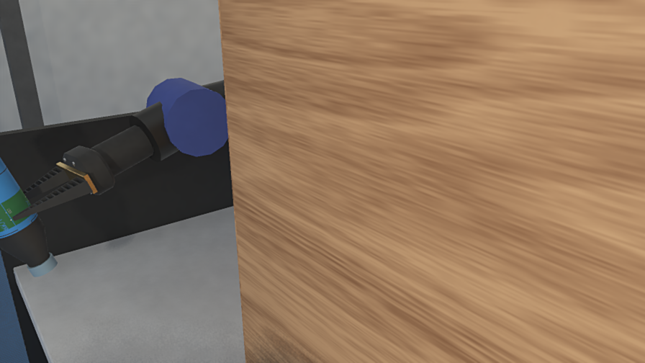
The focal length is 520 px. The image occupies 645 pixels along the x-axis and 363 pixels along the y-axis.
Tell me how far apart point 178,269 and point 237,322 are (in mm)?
181

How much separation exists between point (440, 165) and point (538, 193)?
0.183ft

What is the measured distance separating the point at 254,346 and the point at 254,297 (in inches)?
2.40

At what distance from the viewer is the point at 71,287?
2.603 feet

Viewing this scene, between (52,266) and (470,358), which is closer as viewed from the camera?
(470,358)

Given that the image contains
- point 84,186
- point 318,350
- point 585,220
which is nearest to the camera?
point 585,220

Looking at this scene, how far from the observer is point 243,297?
1.701ft

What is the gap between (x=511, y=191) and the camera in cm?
24.9

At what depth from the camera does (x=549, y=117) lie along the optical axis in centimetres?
22.5

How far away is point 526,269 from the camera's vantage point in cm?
25.2

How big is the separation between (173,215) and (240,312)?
0.338 m

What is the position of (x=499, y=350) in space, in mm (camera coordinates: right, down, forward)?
(93, 89, 277)

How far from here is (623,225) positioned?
21.1 cm

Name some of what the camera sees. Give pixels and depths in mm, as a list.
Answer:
- bottle (23, 230): 589 mm

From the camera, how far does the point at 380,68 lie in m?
0.298

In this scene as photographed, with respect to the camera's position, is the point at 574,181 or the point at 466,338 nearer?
the point at 574,181

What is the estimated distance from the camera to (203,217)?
102.1 centimetres

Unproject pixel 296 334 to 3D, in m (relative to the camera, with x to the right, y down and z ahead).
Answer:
(-0.023, 0.131, 0.451)
